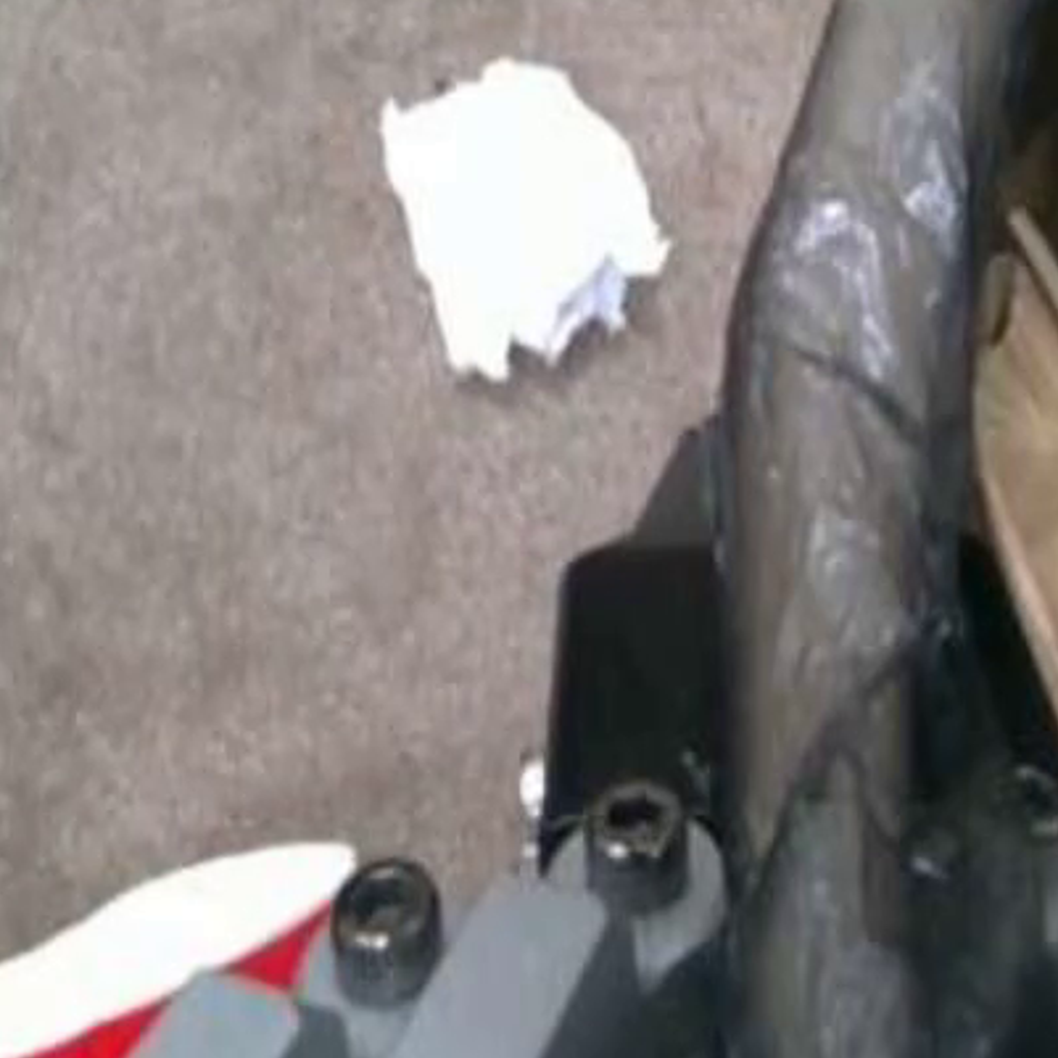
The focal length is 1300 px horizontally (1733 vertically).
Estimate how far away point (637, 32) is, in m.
0.563
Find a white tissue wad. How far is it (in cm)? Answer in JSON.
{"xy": [518, 188], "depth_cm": 49.9}
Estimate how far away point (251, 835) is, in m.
0.420
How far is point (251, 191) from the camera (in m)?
0.507
